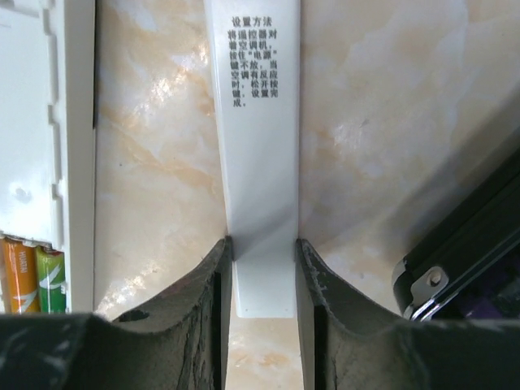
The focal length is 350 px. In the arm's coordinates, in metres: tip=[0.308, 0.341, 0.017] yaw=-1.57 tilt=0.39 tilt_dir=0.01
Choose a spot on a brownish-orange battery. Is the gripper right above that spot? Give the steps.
Brownish-orange battery: pixel (19, 253)
Where the gripper would land: (265, 245)
Error right in the picture ~ -0.090 m
Error up in the picture ~ 0.009 m (measured parallel to the ground, though from here the point appears below the landing spot)
Picture right, in the arm's axes = (cos(yaw), sin(yaw)) = (cos(-1.57), sin(-1.57)) = (0.001, -1.000)
Picture up, in the arm's axes = (-sin(yaw), cos(yaw)) = (1.000, 0.001)
Move = error right * picture right + error up * picture up = -0.090 * (0.001, -1.000) + 0.009 * (1.000, 0.001) = (0.009, 0.090) m
New position = tip + move = (0.308, 0.341) + (0.009, 0.090) = (0.317, 0.431) m
Distance to move = sqrt(0.009**2 + 0.090**2) = 0.090 m
Lined up (within 0.02 m)? 0.090 >= 0.02, so no
